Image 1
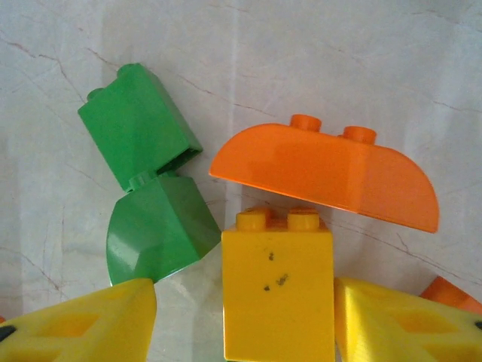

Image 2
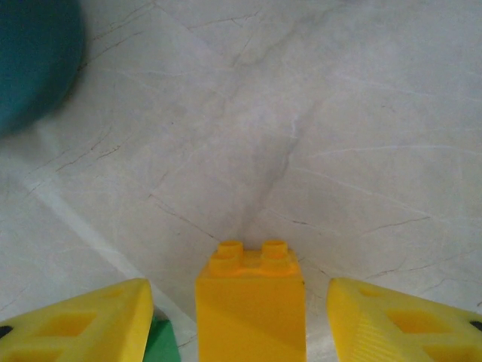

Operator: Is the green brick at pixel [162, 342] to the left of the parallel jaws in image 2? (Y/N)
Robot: Y
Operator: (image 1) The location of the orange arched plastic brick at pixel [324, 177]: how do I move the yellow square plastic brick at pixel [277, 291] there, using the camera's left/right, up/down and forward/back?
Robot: 1.2 cm right; 3.2 cm up; 0.3 cm back
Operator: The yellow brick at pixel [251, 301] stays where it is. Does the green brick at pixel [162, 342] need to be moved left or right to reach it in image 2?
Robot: Right
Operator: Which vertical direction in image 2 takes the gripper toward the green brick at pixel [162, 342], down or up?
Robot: Down
